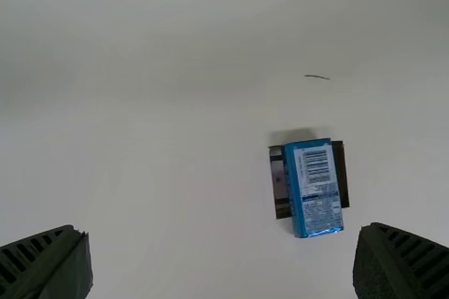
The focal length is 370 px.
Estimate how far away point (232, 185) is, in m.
0.294
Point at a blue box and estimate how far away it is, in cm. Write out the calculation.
Pixel: (315, 199)
Edges: (305, 141), (319, 234)
Apparent span = sqrt((319 - 305)^2 + (234 - 141)^2) = 94 px
True span ≈ 7.4 cm
Distance from the camera = focal length * true span / apparent span = 370 * 7.4 / 94 = 29.1 cm
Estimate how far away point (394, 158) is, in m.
0.337
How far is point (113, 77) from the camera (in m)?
0.266
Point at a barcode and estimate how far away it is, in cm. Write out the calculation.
Pixel: (316, 168)
Edges: (314, 151), (319, 183)
Apparent span = sqrt((319 - 314)^2 + (183 - 151)^2) = 32 px
True span ≈ 2.6 cm
Distance from the camera = focal length * true span / apparent span = 370 * 2.6 / 32 = 30.1 cm
